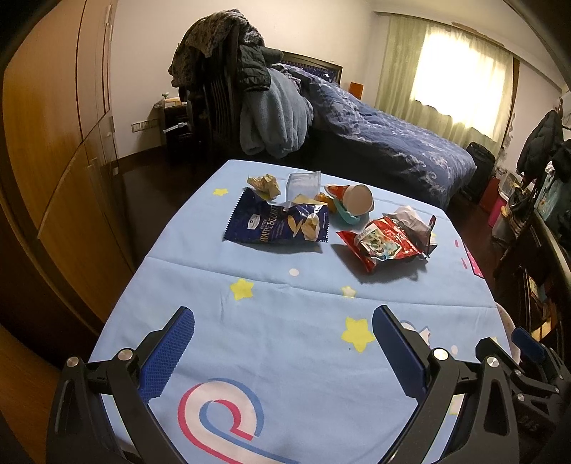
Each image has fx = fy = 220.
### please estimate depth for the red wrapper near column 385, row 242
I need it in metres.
Approximately 0.275m.

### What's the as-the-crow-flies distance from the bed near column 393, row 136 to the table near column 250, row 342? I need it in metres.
0.922m

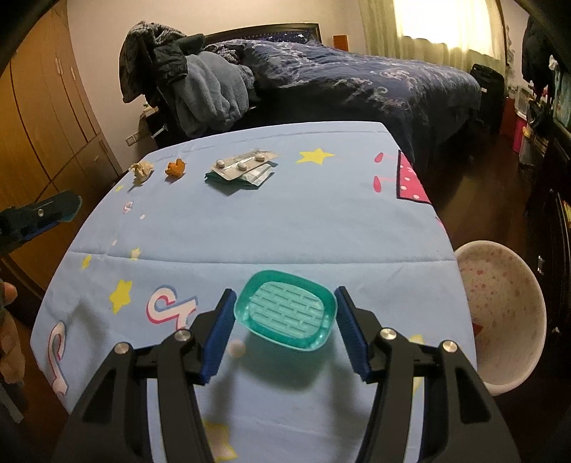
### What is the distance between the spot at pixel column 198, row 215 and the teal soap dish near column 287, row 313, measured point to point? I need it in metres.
0.169m

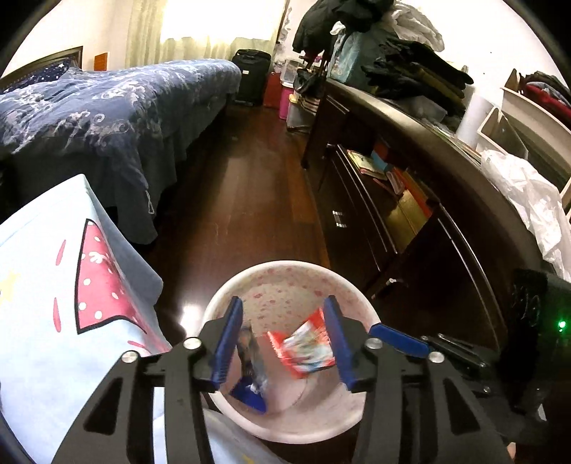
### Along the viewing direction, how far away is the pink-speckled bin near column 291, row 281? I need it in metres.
I'd estimate 0.303m.

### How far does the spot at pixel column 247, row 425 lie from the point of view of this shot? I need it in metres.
Approximately 0.146m.

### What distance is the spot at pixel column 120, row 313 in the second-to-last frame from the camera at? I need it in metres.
That's 0.159m.

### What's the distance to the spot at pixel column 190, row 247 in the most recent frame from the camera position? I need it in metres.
About 0.771m.

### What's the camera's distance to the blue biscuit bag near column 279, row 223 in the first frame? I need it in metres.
The blue biscuit bag near column 279, row 223 in the first frame sits about 0.287m away.

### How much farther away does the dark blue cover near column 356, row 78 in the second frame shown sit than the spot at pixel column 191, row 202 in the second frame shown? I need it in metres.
By about 0.226m.

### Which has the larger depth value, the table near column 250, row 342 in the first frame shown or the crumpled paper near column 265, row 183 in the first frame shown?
the crumpled paper

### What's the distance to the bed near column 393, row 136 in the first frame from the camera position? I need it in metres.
Close to 0.744m.

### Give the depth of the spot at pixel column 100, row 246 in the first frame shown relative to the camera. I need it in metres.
0.402m, roughly.

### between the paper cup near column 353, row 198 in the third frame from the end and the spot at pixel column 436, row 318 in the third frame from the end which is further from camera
The paper cup near column 353, row 198 in the third frame from the end, I'd say.

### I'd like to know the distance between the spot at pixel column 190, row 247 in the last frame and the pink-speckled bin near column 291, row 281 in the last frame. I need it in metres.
Straight line: 0.589m.

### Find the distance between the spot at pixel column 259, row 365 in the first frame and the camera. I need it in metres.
Looks like 0.173m.

